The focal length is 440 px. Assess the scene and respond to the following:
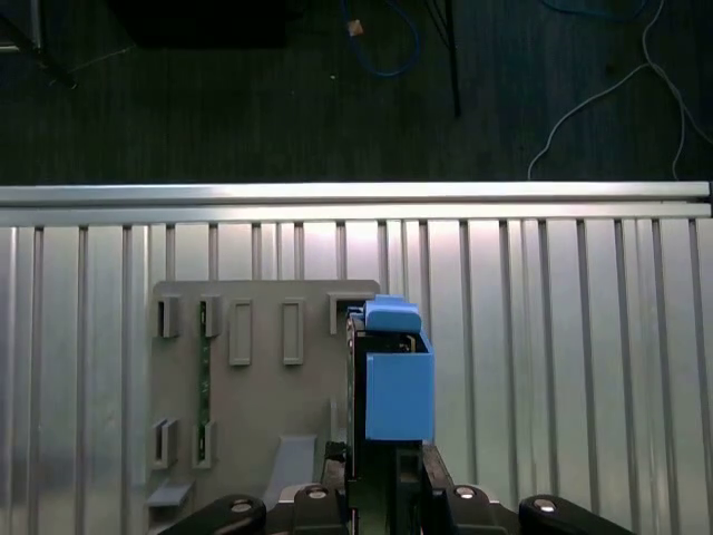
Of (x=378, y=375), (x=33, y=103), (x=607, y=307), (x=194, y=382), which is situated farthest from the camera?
(x=33, y=103)

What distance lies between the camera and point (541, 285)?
16.94 inches

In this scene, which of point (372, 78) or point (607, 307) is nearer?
point (607, 307)

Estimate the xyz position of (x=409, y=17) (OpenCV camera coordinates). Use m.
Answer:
(0.154, -0.752, 1.286)

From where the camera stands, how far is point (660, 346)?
43.4cm

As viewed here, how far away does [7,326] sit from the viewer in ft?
1.285

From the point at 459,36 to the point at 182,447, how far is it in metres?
1.329

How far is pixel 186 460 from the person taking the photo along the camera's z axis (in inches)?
15.21

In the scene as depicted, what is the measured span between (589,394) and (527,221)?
179 mm

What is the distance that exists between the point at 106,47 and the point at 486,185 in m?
1.281

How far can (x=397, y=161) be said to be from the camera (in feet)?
4.120

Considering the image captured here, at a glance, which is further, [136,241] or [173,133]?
[173,133]

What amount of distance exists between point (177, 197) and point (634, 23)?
5.056 ft

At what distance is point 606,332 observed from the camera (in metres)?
0.431

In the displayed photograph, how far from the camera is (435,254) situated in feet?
1.392

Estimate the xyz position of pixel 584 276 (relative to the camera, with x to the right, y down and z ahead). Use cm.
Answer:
(22.5, 0.4, 43.4)

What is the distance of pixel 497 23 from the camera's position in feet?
4.281

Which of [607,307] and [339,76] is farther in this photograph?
[339,76]

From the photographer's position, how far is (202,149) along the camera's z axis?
1.224 metres

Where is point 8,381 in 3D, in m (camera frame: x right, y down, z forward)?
(-0.311, 0.097, 0.389)

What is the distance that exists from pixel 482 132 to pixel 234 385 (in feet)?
3.704

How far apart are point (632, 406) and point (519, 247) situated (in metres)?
0.191

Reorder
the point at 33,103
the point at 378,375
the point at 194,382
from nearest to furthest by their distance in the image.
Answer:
the point at 378,375 < the point at 194,382 < the point at 33,103
